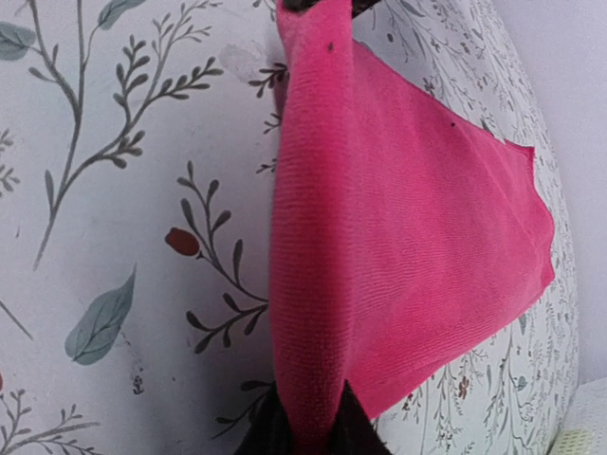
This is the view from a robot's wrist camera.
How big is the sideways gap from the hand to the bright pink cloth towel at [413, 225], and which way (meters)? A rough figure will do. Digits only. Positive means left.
-0.05
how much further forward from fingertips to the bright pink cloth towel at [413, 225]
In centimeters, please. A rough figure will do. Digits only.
6
